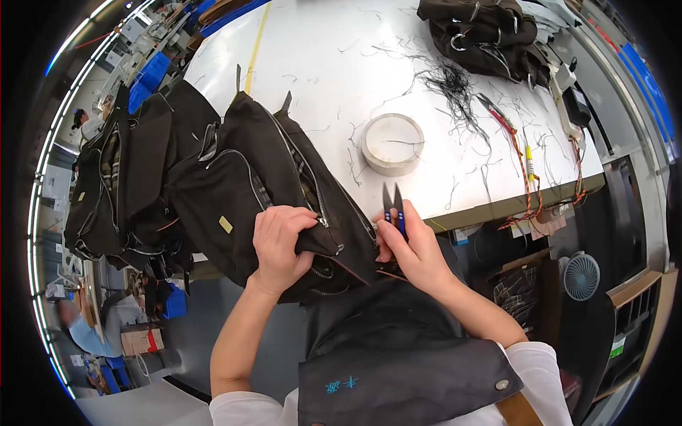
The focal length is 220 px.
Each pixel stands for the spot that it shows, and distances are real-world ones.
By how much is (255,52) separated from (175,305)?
1577mm

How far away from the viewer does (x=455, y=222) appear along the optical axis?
298 millimetres

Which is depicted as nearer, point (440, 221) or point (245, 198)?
point (245, 198)

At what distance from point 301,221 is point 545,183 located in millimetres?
396

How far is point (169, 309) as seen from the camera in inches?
39.51

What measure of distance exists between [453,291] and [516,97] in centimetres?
39.3

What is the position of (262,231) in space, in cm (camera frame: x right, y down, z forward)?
(-10.5, 2.2, 24.3)

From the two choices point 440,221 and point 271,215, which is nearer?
point 271,215

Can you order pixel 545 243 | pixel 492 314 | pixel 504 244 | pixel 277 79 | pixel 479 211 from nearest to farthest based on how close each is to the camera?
pixel 492 314 < pixel 479 211 < pixel 277 79 < pixel 545 243 < pixel 504 244

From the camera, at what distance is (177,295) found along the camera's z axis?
1070 millimetres

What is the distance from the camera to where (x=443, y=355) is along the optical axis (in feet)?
0.66

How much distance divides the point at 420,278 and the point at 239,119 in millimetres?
354

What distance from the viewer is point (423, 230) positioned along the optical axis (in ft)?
0.77

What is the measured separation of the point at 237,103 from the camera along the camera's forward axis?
289 mm

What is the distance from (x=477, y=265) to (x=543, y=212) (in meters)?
0.42

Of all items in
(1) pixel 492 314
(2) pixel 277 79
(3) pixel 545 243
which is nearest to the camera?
(1) pixel 492 314

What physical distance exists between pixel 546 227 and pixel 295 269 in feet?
2.93

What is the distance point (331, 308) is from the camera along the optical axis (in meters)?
0.41

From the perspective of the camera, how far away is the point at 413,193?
1.042 feet

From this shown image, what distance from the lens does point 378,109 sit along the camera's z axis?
13.87 inches

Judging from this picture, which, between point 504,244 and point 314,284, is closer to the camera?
point 314,284

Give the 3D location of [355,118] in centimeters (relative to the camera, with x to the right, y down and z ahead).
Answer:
(0.7, -16.4, 35.7)

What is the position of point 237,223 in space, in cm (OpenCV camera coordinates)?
(-16.3, 1.5, 28.4)
